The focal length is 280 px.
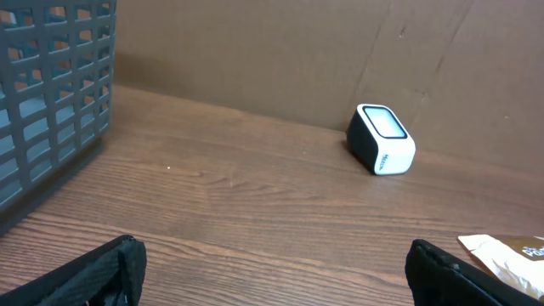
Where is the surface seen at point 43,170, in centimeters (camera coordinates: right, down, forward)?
(-22.4, 1.6, 26.8)

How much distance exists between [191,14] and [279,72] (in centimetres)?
20.6

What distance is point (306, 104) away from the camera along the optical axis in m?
0.62

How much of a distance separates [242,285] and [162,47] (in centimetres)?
51.0

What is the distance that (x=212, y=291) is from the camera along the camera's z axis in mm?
253

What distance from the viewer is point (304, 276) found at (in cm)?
28.6

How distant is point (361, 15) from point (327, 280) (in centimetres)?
47.0

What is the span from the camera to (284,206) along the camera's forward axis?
1.225 feet

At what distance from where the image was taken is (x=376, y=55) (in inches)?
21.75

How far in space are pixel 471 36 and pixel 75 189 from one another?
0.70 metres

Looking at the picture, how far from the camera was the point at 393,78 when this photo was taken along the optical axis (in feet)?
1.88

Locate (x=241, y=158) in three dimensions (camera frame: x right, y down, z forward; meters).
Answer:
(-0.051, 0.008, 0.453)

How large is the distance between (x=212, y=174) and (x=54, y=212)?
0.18 metres

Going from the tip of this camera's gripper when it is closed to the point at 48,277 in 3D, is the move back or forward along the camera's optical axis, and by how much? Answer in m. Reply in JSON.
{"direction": "back", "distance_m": 0.031}

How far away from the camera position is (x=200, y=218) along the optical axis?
32.4cm

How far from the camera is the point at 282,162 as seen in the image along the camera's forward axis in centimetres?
46.9

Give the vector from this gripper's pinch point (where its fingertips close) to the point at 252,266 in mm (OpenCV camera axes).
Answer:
(-20, 82, 189)

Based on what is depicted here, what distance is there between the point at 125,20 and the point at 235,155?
377 millimetres

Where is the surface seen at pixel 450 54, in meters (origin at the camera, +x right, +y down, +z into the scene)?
(0.354, -0.197, 0.543)

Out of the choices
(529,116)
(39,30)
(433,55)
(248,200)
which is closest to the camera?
(39,30)

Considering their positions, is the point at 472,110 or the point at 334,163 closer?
the point at 334,163

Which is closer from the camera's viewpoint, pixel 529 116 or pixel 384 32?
pixel 384 32

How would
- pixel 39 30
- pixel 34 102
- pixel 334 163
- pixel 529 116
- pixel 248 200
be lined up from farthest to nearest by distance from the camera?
pixel 529 116 > pixel 334 163 > pixel 248 200 > pixel 34 102 > pixel 39 30

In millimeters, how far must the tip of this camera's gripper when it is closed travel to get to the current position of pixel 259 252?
219

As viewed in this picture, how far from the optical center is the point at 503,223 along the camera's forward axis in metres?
0.45

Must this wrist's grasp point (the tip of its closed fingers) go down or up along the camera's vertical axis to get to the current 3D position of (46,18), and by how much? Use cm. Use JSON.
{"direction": "up", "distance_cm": 15.2}

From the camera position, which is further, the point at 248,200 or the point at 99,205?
the point at 248,200
